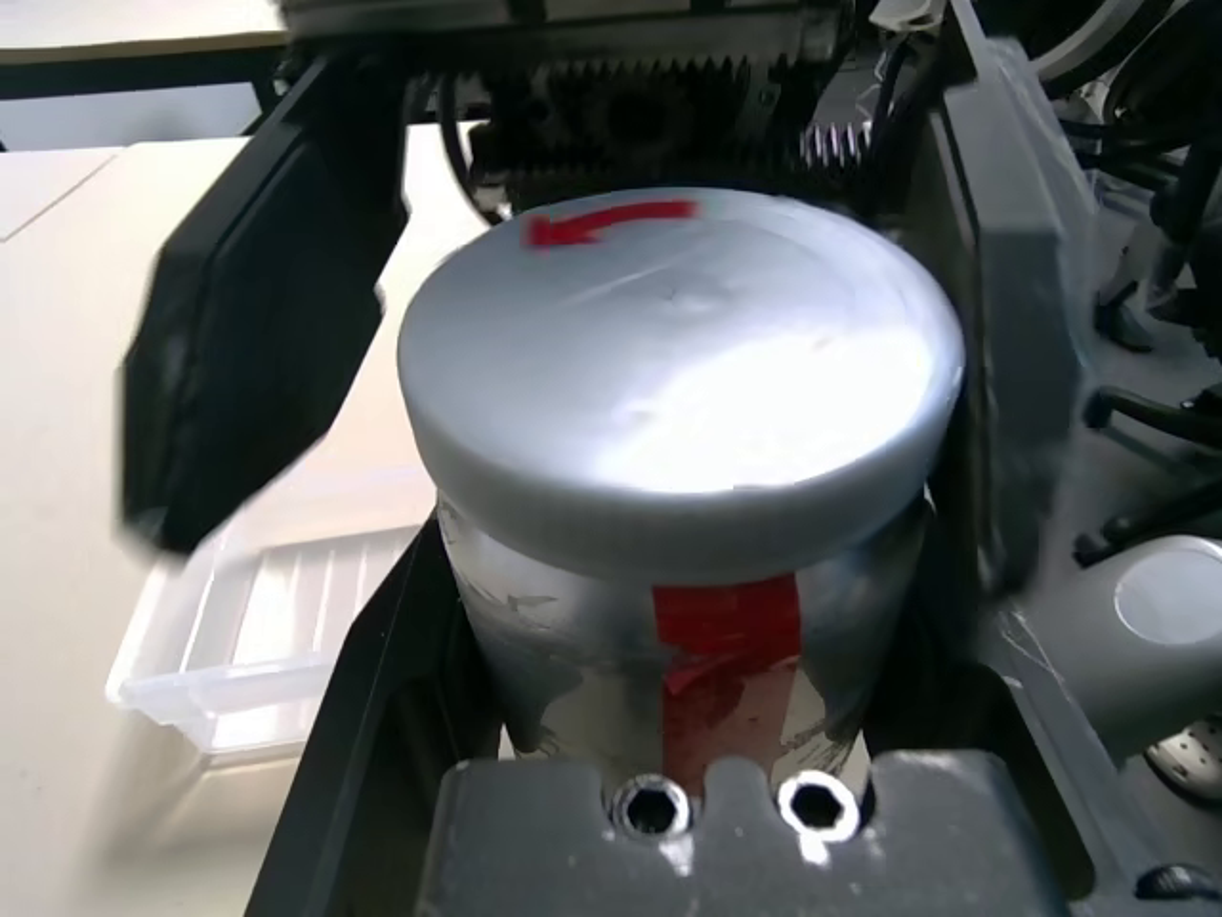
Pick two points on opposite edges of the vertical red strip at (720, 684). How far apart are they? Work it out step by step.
True span ≈ 1.5 cm
Endpoints: (662, 688), (790, 681)
Span in pixels = √((790 − 662)² + (688 − 681)²) = 128 px
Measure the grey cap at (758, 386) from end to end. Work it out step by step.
True span ≈ 5.7 cm
Endpoints: (403, 386), (957, 386)
Span in pixels = 957 − 403 = 554 px
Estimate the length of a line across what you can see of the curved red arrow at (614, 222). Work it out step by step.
True span ≈ 2.3 cm
Endpoints: (525, 234), (695, 212)
Span in pixels = √((695 − 525)² + (234 − 212)²) = 171 px
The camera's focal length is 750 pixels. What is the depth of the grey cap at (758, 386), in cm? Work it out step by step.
Distance from the camera = focal length × true span / span in pixels = 750 × 5.7 / 554 = 7.7 cm
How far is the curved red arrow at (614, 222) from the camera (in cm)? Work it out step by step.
Distance from the camera = focal length × true span / span in pixels = 750 × 2.3 / 171 = 10.1 cm
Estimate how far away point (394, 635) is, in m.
0.10
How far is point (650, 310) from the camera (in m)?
0.09
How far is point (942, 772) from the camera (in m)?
0.07
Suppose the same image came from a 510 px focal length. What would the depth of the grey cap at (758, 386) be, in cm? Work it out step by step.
Distance from the camera = focal length × true span / span in pixels = 510 × 5.7 / 554 = 5.2 cm
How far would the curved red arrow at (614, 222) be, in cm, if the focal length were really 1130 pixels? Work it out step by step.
Distance from the camera = focal length × true span / span in pixels = 1130 × 2.3 / 171 = 15.2 cm
